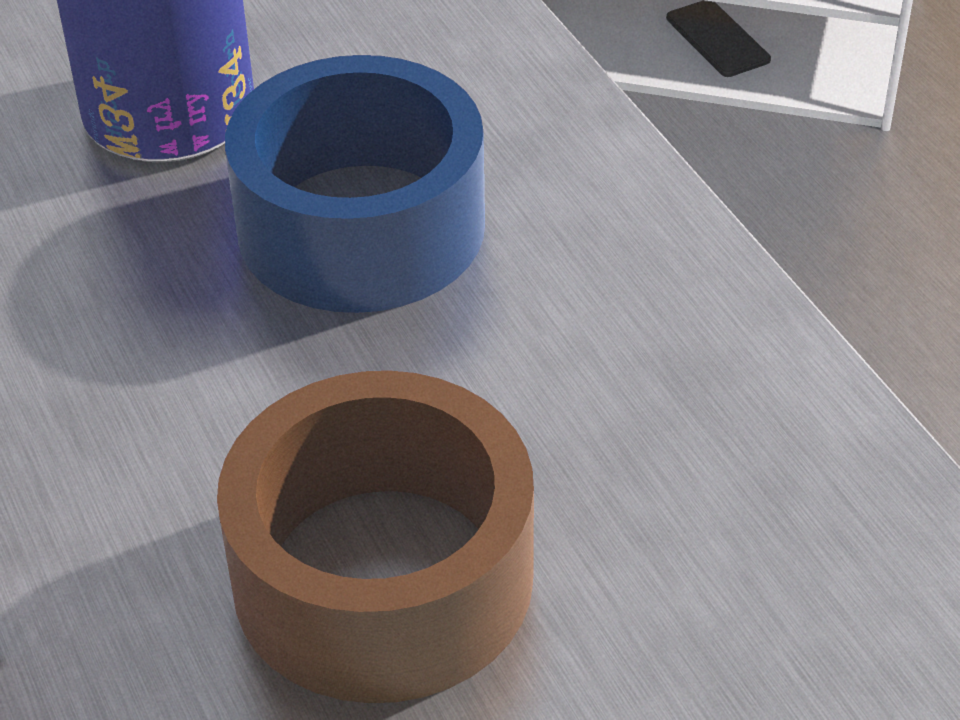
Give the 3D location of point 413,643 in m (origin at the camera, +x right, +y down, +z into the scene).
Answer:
(-0.020, 0.087, 0.587)

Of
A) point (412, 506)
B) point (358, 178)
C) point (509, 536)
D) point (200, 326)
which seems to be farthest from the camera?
point (358, 178)

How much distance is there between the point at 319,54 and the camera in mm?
848

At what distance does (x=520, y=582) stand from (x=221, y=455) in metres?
0.132

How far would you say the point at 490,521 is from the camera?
23.50 inches

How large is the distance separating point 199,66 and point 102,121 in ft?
0.168

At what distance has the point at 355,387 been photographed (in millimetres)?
638

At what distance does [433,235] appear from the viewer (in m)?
0.718

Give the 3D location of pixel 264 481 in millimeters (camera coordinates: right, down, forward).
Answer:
(-70, 39, 621)

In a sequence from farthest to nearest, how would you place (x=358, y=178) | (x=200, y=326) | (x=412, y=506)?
(x=358, y=178)
(x=200, y=326)
(x=412, y=506)

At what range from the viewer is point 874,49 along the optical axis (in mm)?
2340

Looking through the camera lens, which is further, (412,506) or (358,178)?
(358,178)

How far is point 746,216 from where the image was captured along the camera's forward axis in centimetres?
214.6

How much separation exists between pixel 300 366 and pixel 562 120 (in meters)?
0.177

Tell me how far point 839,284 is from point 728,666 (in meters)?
1.494

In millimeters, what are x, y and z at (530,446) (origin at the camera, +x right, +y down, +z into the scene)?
(18, 31, 683)

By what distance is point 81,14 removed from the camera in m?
0.747

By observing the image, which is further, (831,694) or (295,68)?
(295,68)

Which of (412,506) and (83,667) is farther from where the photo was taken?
(412,506)

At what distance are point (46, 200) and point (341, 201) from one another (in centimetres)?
14.8

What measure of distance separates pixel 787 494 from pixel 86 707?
0.812 feet

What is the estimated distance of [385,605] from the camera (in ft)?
1.885

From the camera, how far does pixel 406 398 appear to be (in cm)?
63.4
